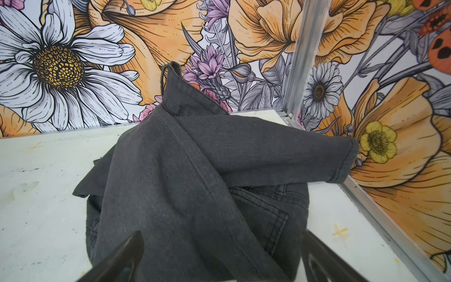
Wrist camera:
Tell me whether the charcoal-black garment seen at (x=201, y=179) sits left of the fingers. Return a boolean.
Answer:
true
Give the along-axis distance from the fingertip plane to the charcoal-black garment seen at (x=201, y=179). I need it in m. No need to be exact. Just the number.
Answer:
0.07
